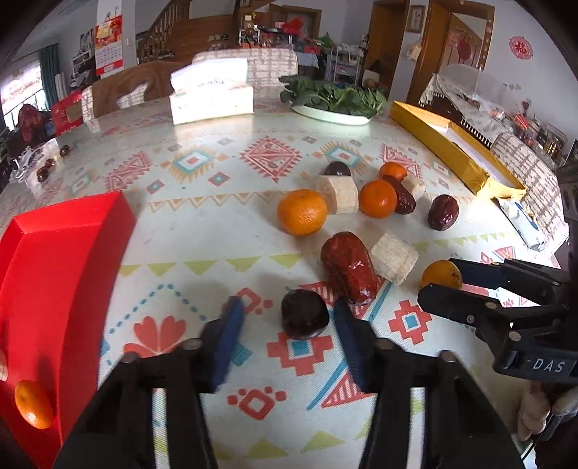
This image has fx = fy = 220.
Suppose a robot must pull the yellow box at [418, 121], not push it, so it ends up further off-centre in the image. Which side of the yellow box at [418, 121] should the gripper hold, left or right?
right
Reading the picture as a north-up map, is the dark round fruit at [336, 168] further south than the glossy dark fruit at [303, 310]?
no
